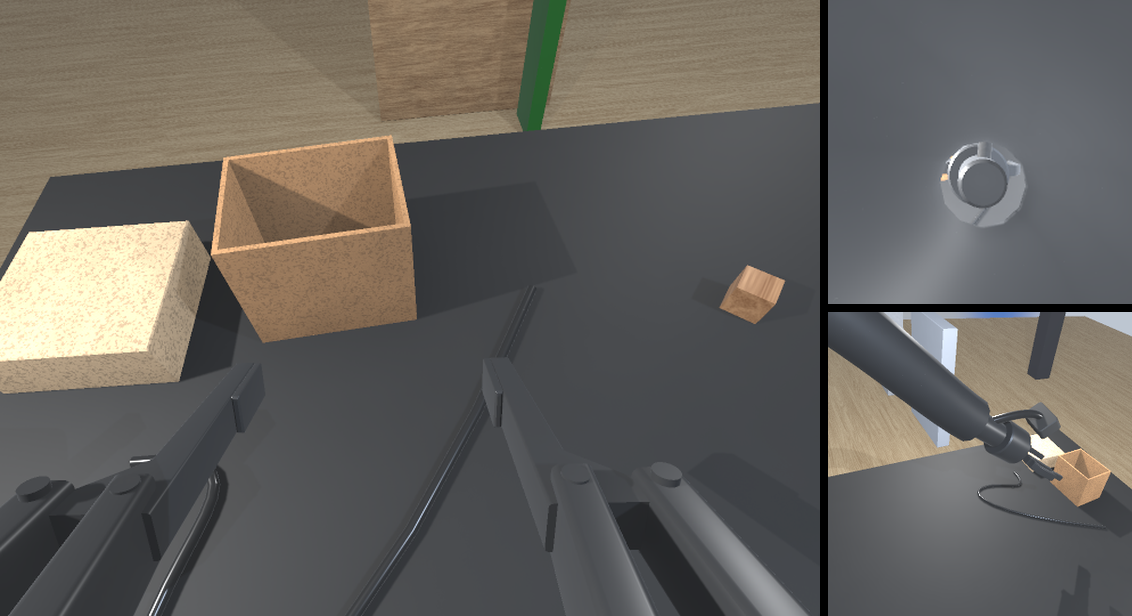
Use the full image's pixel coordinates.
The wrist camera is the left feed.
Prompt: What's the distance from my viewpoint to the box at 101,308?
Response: 27.1 cm

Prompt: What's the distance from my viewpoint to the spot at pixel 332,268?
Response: 25.0 cm

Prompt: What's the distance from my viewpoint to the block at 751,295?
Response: 27.5 cm

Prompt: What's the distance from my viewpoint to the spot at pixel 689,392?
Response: 26.4 cm

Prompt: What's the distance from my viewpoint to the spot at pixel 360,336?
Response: 29.7 cm

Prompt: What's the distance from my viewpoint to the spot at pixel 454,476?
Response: 24.4 cm

